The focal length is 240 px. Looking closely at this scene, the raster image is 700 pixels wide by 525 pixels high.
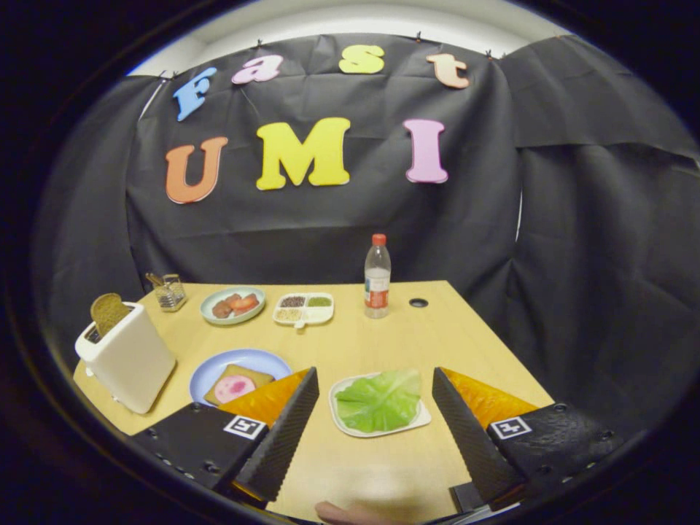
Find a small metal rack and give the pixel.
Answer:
(168, 292)

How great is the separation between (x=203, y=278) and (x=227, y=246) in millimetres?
209

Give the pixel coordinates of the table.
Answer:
(378, 467)

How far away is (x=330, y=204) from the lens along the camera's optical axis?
850 mm

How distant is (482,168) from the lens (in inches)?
29.71

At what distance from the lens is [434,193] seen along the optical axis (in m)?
0.83

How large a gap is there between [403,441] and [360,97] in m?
1.14

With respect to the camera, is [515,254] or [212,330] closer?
[212,330]

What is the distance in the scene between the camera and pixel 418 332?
497 mm

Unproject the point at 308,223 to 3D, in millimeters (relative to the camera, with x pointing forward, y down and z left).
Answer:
(865, -167, 160)

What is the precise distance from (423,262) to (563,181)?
2.236 ft

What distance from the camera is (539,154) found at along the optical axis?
572 millimetres

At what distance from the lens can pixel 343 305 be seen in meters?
0.65

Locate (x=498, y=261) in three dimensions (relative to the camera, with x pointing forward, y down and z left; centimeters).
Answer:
(84.6, -0.9, -61.7)

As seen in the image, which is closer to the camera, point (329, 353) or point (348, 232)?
point (329, 353)

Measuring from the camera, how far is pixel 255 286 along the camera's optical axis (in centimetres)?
79.2

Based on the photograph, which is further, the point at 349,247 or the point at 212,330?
the point at 349,247

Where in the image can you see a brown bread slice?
(107, 312)

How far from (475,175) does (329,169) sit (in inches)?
22.41

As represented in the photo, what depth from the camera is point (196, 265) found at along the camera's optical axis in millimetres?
862
